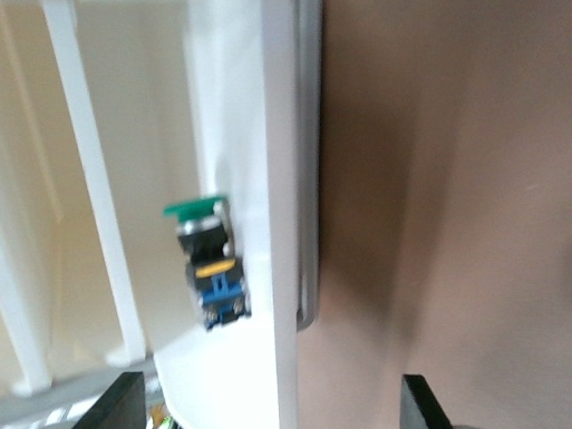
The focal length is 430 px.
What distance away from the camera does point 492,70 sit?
179 mm

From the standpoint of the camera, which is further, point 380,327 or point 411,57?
point 380,327

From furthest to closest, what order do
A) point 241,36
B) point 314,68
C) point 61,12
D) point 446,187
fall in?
point 314,68, point 61,12, point 446,187, point 241,36

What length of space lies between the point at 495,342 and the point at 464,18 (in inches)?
5.83

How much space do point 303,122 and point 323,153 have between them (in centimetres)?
2.8

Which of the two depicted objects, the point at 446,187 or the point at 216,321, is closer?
the point at 446,187

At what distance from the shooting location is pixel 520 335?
0.607ft

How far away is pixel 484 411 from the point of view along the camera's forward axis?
0.692 ft

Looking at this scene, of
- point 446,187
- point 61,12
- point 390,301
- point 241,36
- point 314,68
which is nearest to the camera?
point 241,36

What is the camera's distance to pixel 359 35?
0.260 metres

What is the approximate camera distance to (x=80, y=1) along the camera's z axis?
0.796ft

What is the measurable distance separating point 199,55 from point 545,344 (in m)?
0.251

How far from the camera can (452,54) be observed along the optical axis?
7.75 inches

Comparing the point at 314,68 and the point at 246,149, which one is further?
the point at 314,68

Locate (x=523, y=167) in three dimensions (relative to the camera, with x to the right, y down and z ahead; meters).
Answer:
(0.096, -0.019, 0.172)

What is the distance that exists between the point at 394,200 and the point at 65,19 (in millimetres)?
204

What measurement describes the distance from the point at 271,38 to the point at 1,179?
0.710 feet

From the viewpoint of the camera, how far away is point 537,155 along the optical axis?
0.165 meters

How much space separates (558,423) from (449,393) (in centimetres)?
6.6

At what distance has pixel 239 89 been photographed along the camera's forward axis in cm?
22.0

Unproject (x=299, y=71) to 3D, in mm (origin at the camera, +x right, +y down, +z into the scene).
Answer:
(9, -98, 302)

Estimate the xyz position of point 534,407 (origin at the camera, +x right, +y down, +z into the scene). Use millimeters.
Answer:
(110, 85, 183)

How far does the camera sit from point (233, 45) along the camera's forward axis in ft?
0.675
